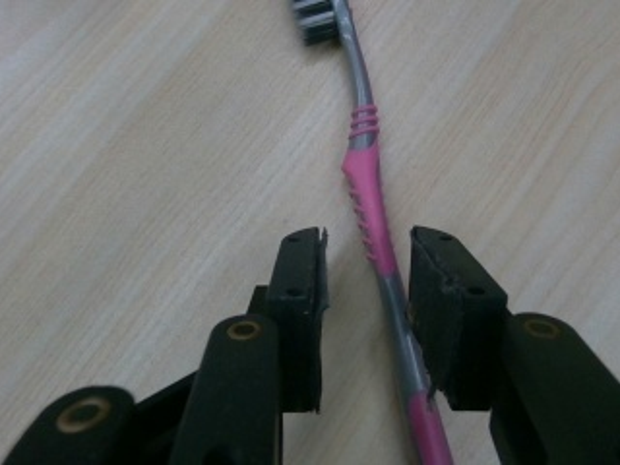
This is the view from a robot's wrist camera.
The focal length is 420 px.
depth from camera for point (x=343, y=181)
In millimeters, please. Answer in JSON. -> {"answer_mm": 130}
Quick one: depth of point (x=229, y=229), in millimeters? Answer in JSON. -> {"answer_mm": 130}
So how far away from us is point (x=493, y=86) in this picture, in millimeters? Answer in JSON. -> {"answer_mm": 132}
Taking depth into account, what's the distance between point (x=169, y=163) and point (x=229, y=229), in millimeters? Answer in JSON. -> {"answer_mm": 29}
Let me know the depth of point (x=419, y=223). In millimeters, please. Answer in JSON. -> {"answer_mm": 127}
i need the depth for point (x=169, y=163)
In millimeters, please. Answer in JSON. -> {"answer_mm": 135}
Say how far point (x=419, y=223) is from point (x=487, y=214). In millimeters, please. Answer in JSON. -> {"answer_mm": 21}
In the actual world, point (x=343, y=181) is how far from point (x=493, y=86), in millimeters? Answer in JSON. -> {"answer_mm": 58}
